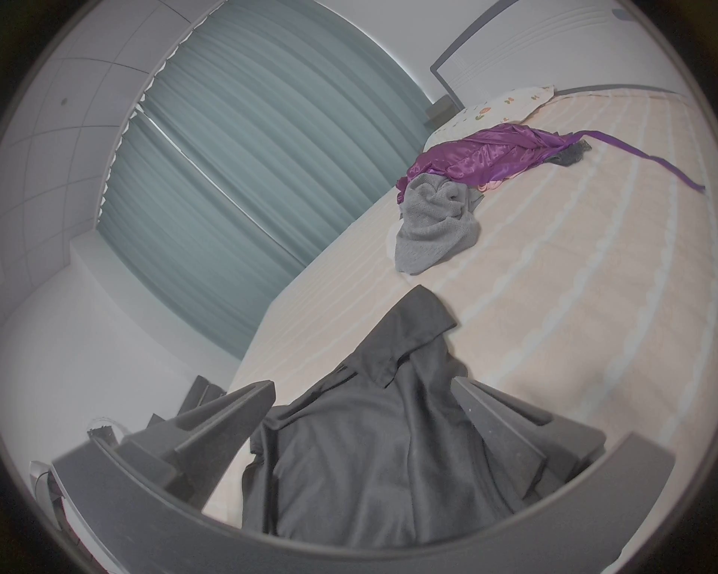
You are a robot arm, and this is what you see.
### how far away is the surface at [402, 406] from the surface at [224, 145]
(Unit: centimetres)
191

### How far does the surface at [273, 123] lie from the point of view of this shot, in centimetres?
110

### Say the depth of the surface at [292, 397]. (Unit: centimetres)
36

### Please report the distance between the lens and the surface at [442, 352]. (Unit: centimetres)
19

### Estimate depth: the surface at [238, 163]. (Unit: centimetres)
121

### From the camera, how far is the surface at [224, 145], in centimetres?
112

